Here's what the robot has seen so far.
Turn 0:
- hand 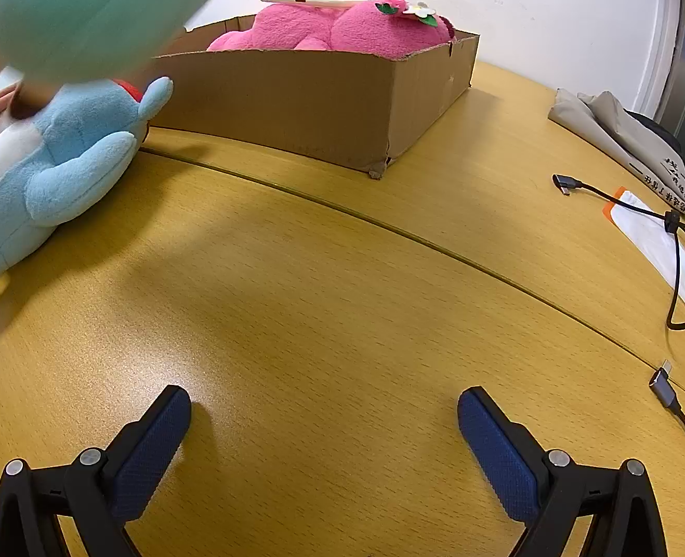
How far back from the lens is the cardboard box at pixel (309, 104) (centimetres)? Roughly 18.7 cm from the viewpoint.
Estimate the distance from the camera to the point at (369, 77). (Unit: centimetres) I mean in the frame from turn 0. That's 15.6 cm.
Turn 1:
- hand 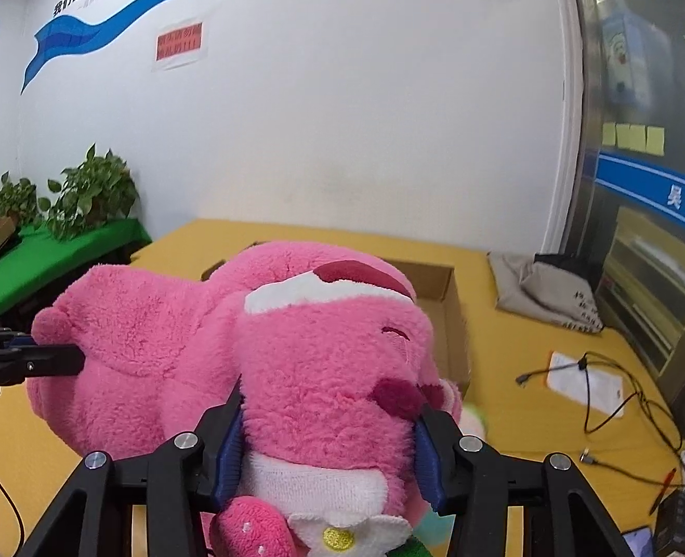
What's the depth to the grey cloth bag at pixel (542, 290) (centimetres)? It's roughly 66.5 cm from the lens.
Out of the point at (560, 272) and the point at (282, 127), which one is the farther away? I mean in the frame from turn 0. Probably the point at (282, 127).
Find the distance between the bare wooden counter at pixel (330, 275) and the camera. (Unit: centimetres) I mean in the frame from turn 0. It's 15.0 cm away.
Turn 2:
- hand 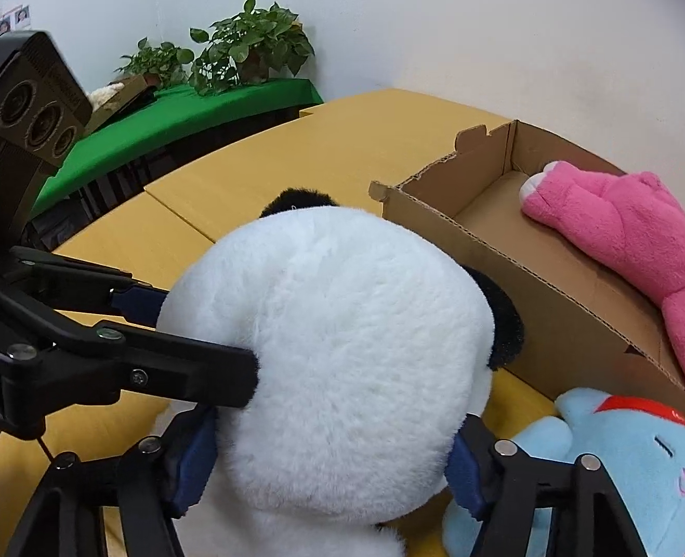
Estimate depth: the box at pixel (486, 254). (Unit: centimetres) 16.1 cm from the camera.
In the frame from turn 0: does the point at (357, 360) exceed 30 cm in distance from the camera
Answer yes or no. no
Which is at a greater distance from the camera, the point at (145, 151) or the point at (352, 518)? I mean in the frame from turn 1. It's the point at (145, 151).
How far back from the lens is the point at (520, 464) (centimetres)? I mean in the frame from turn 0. It's roughly 6.3 cm from the lens.
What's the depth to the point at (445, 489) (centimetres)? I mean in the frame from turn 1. About 6.0 cm.
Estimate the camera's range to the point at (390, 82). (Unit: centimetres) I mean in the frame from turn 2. Roughly 85.2 cm from the viewpoint.
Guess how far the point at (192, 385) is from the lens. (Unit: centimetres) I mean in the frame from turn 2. 7.4 cm or so.
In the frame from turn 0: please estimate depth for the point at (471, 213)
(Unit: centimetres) That's 18.6 cm.
